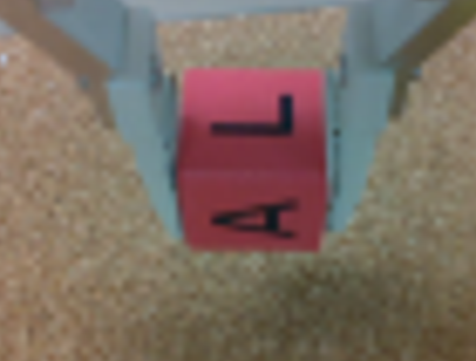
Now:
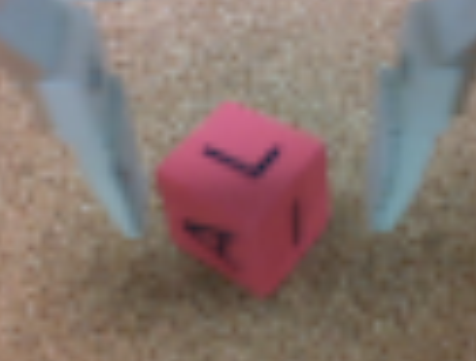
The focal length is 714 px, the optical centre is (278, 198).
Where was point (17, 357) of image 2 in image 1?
[28, 310]
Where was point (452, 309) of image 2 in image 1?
[376, 278]
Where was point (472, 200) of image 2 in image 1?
[397, 196]
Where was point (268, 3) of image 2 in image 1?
[240, 35]
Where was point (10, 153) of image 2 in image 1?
[21, 152]
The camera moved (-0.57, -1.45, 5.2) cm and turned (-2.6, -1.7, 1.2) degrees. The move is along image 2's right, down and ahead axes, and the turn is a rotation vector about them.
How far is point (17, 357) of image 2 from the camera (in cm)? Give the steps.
In image 1: (28, 310)
Lens distortion: small
Corrected for the turn = (28, 310) rotated by (2.6, 1.7, -1.2) degrees = (55, 281)
Parallax in y = 281 - 357 = -76 px
Pixels from centre = 281 - 198 = 83 px
Depth = (focal length × move down - pixels from centre × move ahead) / parallax = (714 × (-1.45) - 83 × 5.2) / (-76) = (-1035.3 - 431.6) / (-76) = -1466.9 / (-76) = 19.3 cm
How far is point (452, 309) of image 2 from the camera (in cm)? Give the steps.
In image 1: (376, 278)
Lens distortion: small
Corrected for the turn = (376, 278) rotated by (2.6, 1.7, -1.2) degrees = (399, 243)
Parallax in y = 243 - 309 = -66 px
Pixels from centre = 243 - 198 = 45 px
Depth = (focal length × move down - pixels from centre × move ahead) / parallax = (714 × (-1.45) - 45 × 5.2) / (-66) = (-1035.3 - 234) / (-66) = -1269.3 / (-66) = 19.2 cm
